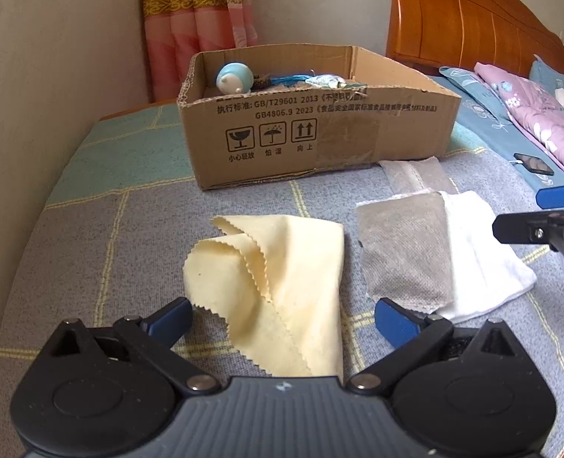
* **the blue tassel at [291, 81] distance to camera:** 37.7 cm
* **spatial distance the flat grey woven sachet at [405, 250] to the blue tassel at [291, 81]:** 33.3 cm
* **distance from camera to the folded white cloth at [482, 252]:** 16.4 cm
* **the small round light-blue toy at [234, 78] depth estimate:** 29.7 cm
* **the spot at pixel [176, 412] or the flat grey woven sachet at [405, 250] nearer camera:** the spot at pixel [176, 412]
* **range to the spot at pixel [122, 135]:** 30.2 cm
